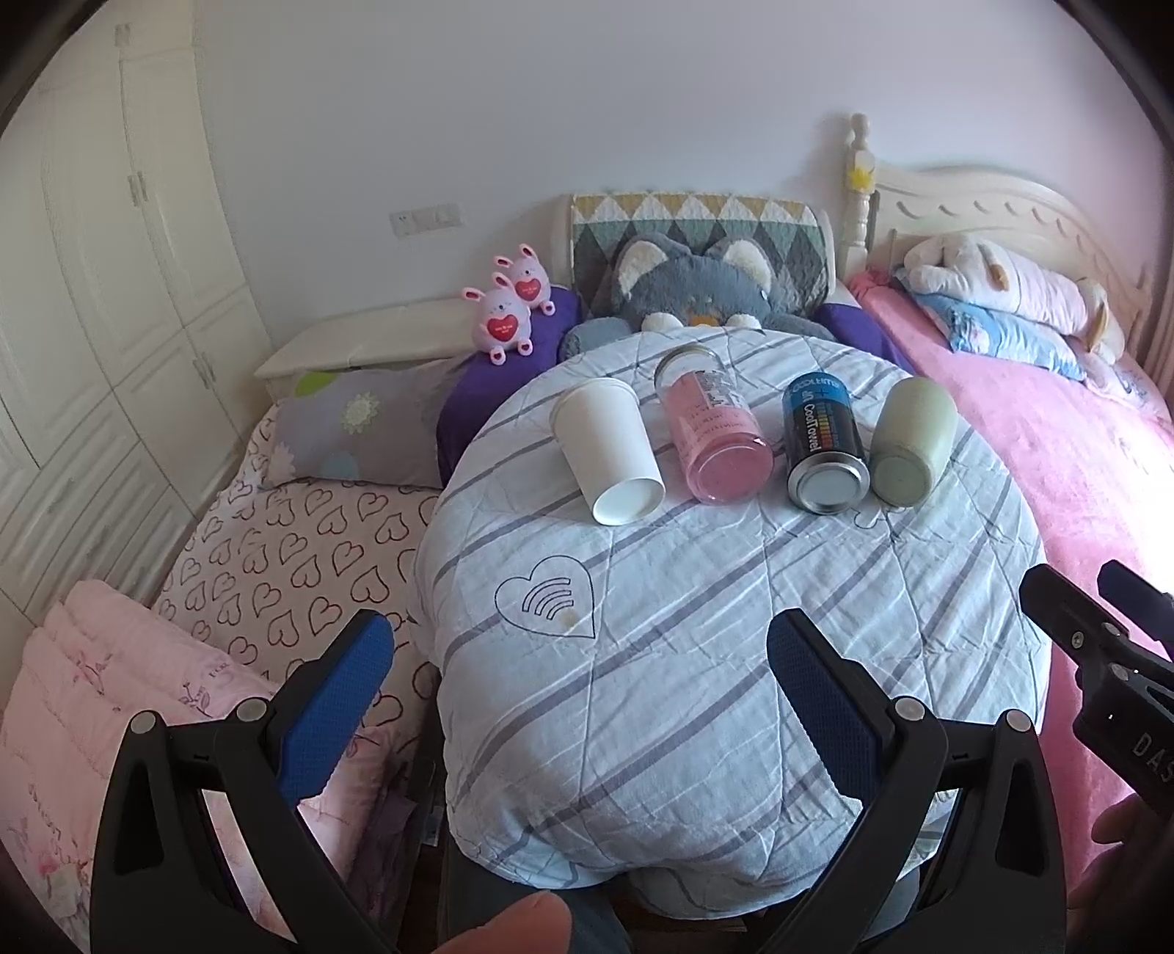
At what distance from the camera does the white paper cup at column 596, row 422 appear? No need to be exact. Reply in plain English. -> The range from the camera to the white paper cup at column 596, row 422 is 31 cm.
Give the true size of the white paper cup at column 596, row 422 along its longest axis. No need to be exact. Reply in plain English. -> The longest side of the white paper cup at column 596, row 422 is approximately 11 cm.
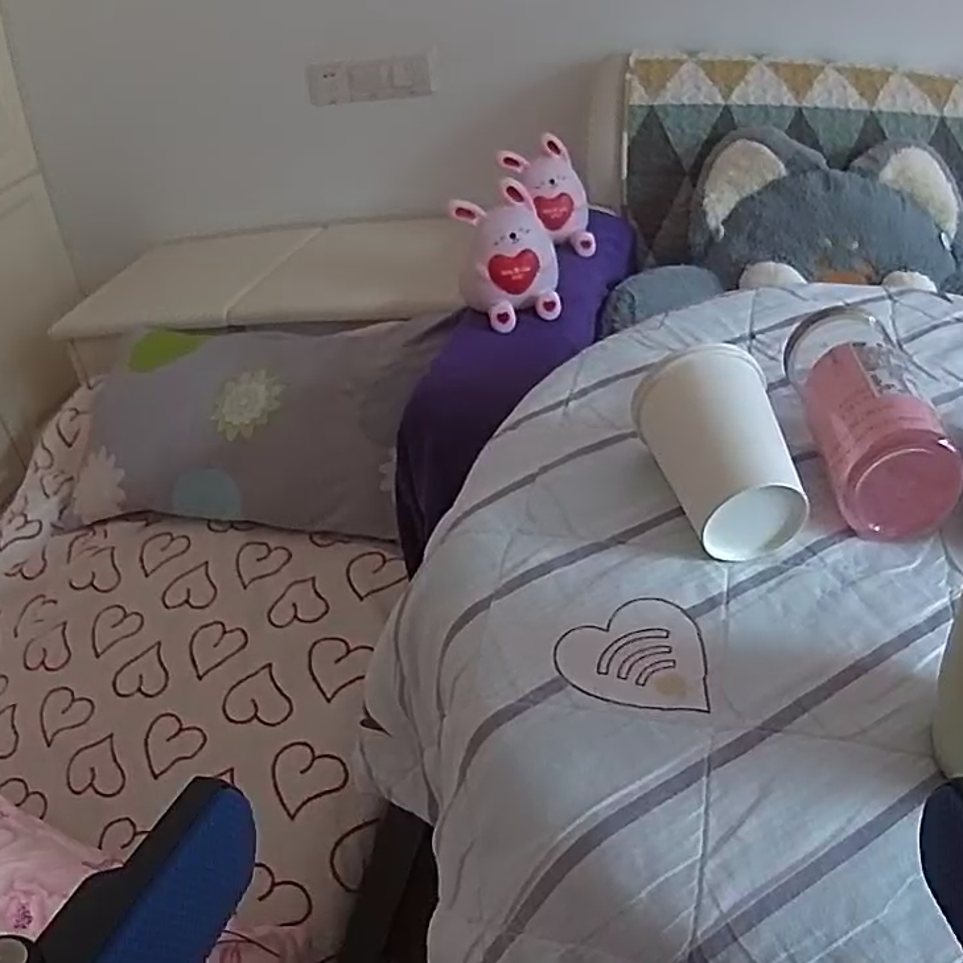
At what distance from the camera does the striped cloth at column 669, row 764 appear? No need to be exact. Reply in plain English. -> The range from the camera to the striped cloth at column 669, row 764 is 30 cm.
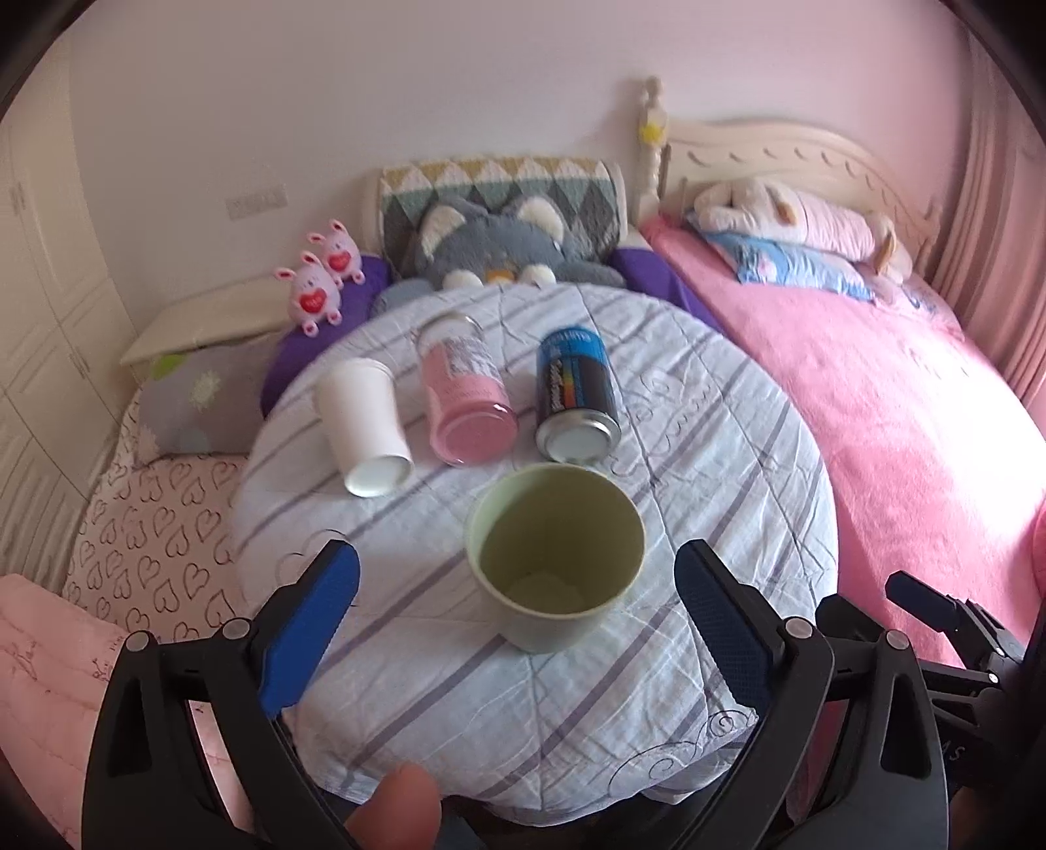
At what distance from the camera does the green cup at column 554, row 538 appear? No need to be exact. Reply in plain English. -> The range from the camera to the green cup at column 554, row 538 is 22 cm.
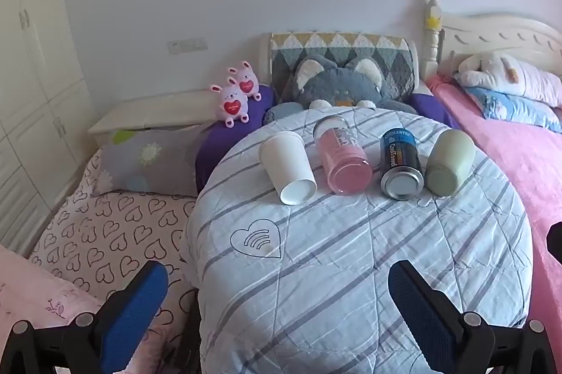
At what distance from the camera does the pink jar at column 343, row 158 appear? No need to be exact. Reply in plain English. -> The range from the camera to the pink jar at column 343, row 158 is 34 cm.
